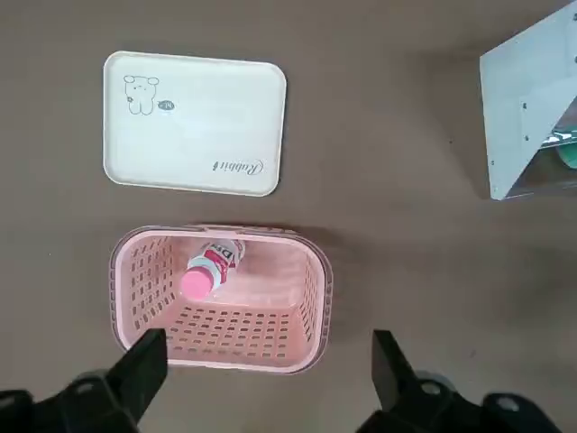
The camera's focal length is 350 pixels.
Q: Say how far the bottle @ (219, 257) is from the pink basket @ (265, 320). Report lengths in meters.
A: Around 0.19 meters.
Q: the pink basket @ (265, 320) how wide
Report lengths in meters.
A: Around 0.20 meters, I'd say.
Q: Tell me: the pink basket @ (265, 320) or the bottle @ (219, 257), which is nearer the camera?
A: Should be the bottle.
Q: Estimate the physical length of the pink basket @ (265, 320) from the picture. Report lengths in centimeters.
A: I make the pink basket @ (265, 320) about 30 centimeters.
